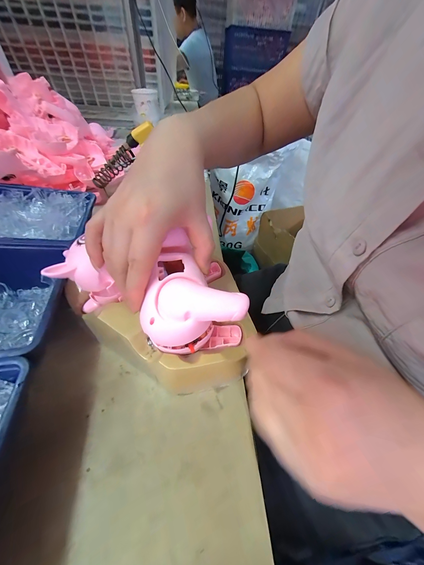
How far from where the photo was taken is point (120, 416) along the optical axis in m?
0.183

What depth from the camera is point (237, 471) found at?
0.163 metres

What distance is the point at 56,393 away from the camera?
0.621 ft

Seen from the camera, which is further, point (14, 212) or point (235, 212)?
point (235, 212)

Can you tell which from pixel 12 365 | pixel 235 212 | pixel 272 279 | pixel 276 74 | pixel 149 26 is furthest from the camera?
pixel 149 26

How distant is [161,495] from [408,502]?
0.149m

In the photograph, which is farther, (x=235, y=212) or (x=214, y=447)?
(x=235, y=212)

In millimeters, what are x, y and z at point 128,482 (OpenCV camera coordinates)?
(-62, 148, 156)

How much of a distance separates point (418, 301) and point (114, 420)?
0.239 meters

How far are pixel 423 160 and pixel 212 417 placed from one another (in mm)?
241

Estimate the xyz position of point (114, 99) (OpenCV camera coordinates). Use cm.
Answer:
(-53.8, -101.2, 116.4)

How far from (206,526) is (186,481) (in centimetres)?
2.7

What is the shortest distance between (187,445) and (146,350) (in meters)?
0.085

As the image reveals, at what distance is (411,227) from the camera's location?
0.127 meters

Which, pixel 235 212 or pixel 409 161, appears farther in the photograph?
pixel 235 212

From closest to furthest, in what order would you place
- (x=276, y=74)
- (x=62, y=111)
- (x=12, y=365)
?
(x=12, y=365) → (x=276, y=74) → (x=62, y=111)

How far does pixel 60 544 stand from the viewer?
5.24 inches

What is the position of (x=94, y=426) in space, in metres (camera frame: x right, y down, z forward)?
(-0.098, 0.121, 0.177)

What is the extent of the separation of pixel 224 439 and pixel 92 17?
172.0 centimetres

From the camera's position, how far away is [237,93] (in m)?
0.268

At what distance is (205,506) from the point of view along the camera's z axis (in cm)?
14.9

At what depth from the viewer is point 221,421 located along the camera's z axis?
18.7 centimetres

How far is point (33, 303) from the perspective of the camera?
24.0 cm
